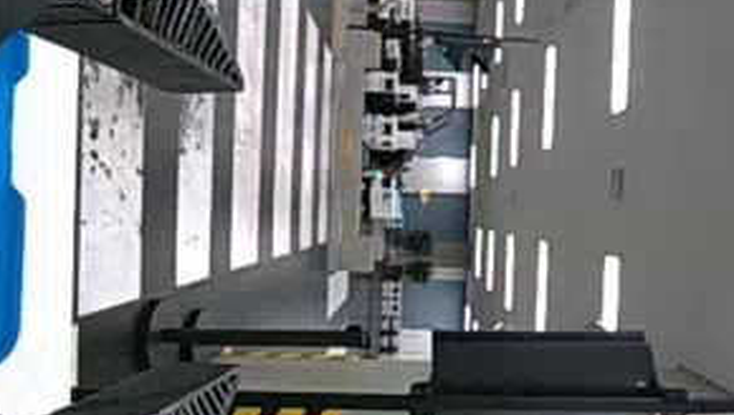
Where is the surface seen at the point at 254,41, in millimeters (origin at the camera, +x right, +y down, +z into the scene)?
(-707, -1063, 3662)

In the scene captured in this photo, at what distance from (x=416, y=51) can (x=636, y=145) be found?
677.7cm

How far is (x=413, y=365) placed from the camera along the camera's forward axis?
301.7cm

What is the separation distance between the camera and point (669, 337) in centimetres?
322.3

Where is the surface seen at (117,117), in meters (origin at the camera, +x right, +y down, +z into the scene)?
(-0.898, -0.326, 2.126)

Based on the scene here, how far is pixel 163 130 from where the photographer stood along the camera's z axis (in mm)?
2482

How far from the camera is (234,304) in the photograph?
3.46 m

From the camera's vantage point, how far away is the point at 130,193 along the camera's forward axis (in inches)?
87.85

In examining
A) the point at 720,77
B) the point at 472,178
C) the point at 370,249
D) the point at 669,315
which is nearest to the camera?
the point at 720,77

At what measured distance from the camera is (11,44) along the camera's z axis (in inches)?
16.29

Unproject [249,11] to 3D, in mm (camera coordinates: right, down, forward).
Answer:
(-719, -1223, 3566)

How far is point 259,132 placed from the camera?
385.8cm

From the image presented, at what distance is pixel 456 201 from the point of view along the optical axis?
1311.5 cm

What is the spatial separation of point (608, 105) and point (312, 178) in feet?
9.78

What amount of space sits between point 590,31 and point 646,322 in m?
3.03

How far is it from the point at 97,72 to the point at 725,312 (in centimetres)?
300.5

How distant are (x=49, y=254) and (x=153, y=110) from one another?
1.94 metres

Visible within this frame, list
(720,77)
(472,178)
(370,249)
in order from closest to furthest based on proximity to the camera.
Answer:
(720,77)
(370,249)
(472,178)

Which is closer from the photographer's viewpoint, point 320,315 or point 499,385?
point 499,385

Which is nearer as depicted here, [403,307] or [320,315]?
[320,315]

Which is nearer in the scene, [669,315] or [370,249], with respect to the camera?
[669,315]

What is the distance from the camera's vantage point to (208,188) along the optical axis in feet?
9.88

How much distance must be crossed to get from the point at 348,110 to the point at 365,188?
253.8 cm
